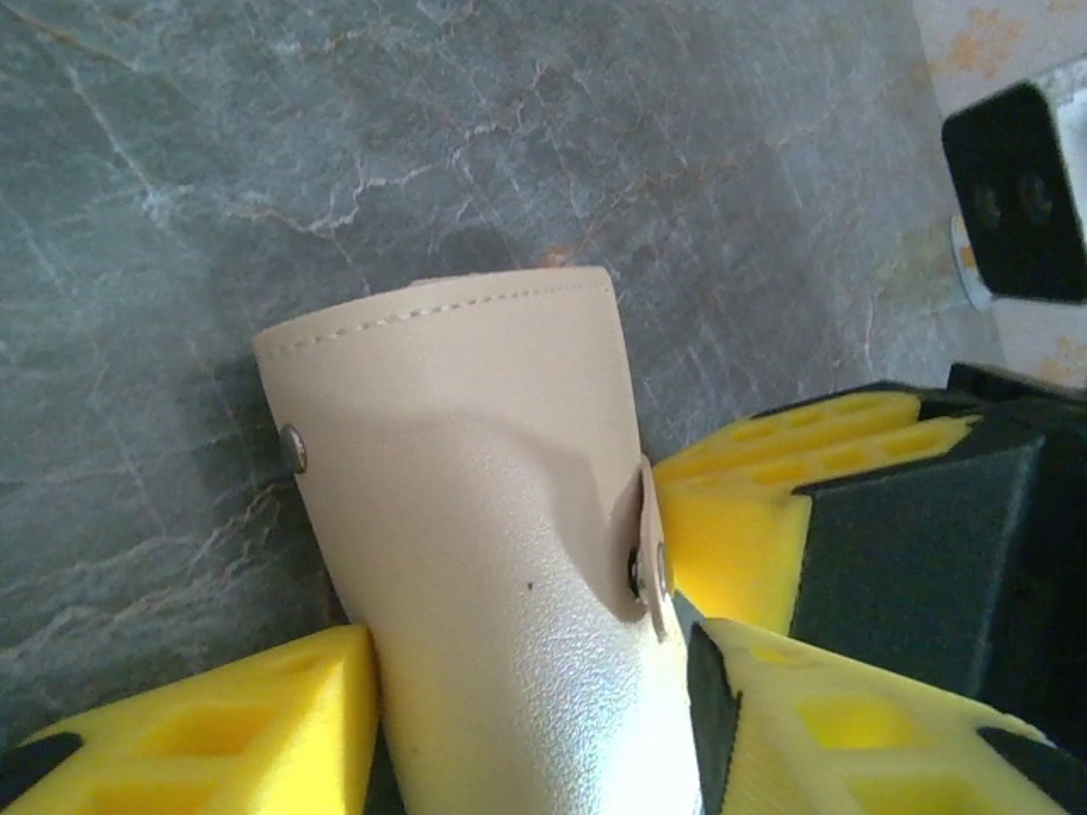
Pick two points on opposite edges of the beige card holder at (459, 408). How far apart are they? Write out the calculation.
Physical span: about 5.0 cm
Edges: (338, 591), (658, 528)
Span in the image = sqrt((658 - 338)^2 + (591 - 528)^2) = 326 px
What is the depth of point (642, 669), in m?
0.102
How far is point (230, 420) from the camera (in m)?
0.096
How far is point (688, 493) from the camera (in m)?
0.131
